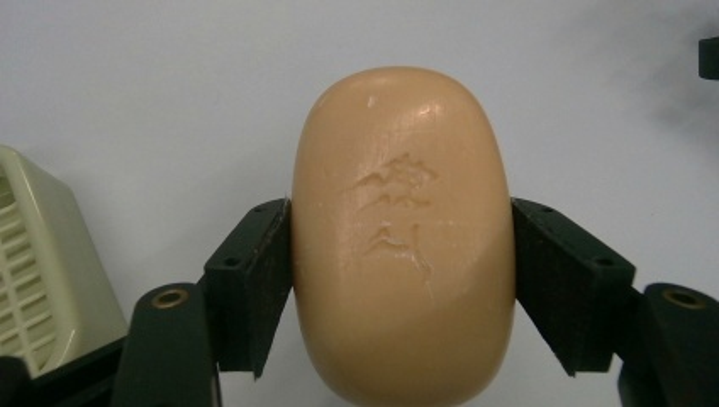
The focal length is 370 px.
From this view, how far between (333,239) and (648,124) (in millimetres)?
239

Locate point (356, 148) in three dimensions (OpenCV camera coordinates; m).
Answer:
(-0.001, -0.013, 0.085)

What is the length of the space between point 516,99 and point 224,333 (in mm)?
224

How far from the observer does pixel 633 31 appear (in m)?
0.270

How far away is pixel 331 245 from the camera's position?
8.2 cm

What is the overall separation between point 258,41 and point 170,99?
7.2 centimetres

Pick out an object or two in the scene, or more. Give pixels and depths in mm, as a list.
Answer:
- pale green slotted soap dish [38,255]: 139 mm
- tan oval soap bar [404,170]: 83 mm

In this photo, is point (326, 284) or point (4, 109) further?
point (4, 109)

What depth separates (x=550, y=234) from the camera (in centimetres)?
7.8

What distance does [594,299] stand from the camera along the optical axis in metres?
0.066

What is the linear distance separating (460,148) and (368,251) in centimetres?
3.2

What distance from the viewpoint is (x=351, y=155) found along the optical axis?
0.085 metres

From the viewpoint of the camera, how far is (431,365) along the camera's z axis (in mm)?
79

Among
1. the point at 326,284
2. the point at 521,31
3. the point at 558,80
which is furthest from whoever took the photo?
the point at 521,31

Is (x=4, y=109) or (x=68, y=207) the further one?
(x=4, y=109)

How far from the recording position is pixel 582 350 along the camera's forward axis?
69 mm

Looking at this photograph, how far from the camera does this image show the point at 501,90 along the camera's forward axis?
23.5 cm

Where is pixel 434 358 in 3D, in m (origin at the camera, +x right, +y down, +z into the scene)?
(0.016, 0.033, 0.079)
